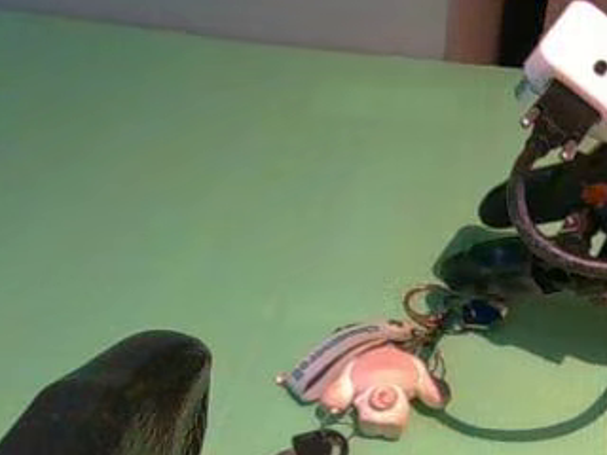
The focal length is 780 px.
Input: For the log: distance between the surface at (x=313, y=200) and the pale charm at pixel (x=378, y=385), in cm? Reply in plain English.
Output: In the real scene, the surface at (x=313, y=200) and the pale charm at pixel (x=378, y=385) are separated by 13.7 cm, point to point.
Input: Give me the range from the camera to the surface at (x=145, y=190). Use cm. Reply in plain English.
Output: From the lens, the surface at (x=145, y=190) is about 43.2 cm away.
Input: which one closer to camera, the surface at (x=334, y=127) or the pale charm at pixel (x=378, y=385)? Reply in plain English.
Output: Of the surface at (x=334, y=127) and the pale charm at pixel (x=378, y=385), the one in front from the camera's view is the pale charm at pixel (x=378, y=385).
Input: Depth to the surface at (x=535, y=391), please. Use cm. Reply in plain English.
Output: The image puts the surface at (x=535, y=391) at a depth of 31.7 cm.
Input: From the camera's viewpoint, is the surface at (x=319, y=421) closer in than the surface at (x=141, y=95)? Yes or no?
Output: Yes.
